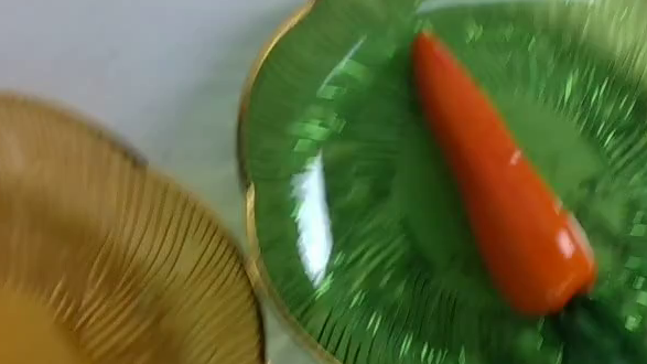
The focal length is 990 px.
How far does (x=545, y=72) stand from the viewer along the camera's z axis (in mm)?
464

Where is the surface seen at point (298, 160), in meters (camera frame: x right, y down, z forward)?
(-0.010, -0.009, 0.414)

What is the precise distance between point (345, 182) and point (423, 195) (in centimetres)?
3.7

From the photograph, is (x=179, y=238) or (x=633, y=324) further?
(x=633, y=324)

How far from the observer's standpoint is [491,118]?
0.425 meters

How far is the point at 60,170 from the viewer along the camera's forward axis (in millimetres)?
385

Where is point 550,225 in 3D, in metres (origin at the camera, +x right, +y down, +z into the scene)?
(0.093, 0.018, 0.403)

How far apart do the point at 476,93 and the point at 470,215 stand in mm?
53

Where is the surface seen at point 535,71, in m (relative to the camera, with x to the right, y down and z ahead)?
(0.098, -0.051, 0.463)

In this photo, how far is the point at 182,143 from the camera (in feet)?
1.437

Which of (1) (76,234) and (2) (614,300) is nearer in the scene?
(1) (76,234)

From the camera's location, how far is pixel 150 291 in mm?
395

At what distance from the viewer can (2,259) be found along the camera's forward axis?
401 mm

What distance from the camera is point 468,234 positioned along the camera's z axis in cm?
43.5

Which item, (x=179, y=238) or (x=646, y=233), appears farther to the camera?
(x=646, y=233)

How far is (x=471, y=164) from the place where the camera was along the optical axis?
41.9cm

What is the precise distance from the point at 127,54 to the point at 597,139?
0.710ft

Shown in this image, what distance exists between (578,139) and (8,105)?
24.8 centimetres

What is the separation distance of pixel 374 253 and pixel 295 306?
52mm

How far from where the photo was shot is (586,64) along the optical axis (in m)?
0.465
